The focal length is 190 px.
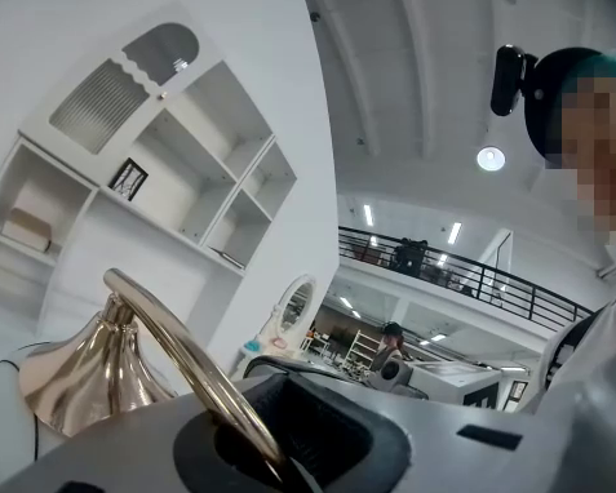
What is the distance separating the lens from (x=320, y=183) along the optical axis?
1802 millimetres

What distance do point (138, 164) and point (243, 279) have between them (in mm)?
684

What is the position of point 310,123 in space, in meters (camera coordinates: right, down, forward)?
(0.038, -0.989, 1.472)

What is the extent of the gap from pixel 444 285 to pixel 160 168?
186.47 inches

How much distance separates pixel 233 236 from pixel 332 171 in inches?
52.04

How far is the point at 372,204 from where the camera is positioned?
230.89 inches

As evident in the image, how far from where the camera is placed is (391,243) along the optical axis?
191.28 inches

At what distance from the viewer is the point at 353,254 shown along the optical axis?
474.0cm

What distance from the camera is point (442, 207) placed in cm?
476.1

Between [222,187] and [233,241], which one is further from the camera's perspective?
[233,241]

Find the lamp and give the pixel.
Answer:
(82, 367)

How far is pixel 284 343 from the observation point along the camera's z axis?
5.298ft

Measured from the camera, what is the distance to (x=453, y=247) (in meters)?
5.13

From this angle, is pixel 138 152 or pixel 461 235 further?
pixel 461 235

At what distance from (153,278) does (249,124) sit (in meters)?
0.85

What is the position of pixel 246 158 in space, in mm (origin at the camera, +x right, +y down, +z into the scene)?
(-272, -412, 842)

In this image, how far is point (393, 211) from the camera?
570.3cm

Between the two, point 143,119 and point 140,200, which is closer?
point 143,119
